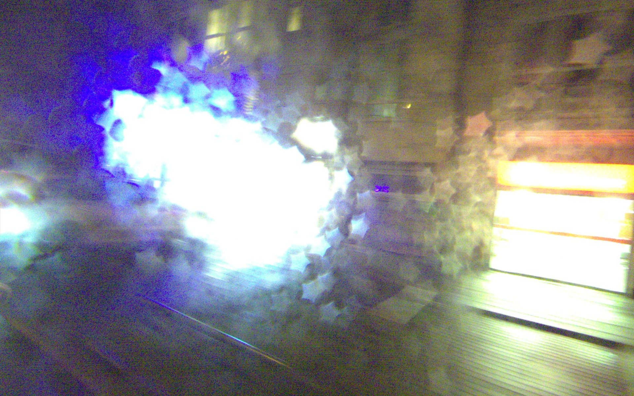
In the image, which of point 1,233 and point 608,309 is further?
point 608,309

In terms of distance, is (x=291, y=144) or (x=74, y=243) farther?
(x=291, y=144)

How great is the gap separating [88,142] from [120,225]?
2240 cm

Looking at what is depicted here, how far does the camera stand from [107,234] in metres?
6.06

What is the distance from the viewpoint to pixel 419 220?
5898 millimetres

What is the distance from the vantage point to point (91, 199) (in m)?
5.82

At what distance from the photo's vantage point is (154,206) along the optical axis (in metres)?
6.86

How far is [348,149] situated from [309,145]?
27.7ft

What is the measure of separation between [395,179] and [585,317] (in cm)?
633

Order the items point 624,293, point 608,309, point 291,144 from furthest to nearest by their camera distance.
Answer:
point 291,144 → point 624,293 → point 608,309

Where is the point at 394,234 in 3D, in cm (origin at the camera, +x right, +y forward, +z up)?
(142, 613, -50)

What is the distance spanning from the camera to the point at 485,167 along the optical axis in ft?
29.7

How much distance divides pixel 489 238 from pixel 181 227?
7953 mm

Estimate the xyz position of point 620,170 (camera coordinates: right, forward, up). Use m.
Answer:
(7.06, 7.63, 0.83)

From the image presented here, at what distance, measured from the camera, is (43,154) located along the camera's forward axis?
2170 centimetres

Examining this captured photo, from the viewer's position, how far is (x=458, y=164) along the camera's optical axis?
9422mm

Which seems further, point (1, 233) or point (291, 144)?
point (291, 144)

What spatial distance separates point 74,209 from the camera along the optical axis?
18.4 ft

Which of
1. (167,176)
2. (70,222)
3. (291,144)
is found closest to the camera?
(70,222)

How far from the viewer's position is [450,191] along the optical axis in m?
9.36

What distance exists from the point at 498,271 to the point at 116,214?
9357 mm

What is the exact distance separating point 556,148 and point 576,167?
0.64 metres

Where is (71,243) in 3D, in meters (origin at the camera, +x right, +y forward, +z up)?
(-4.26, 5.61, -0.60)
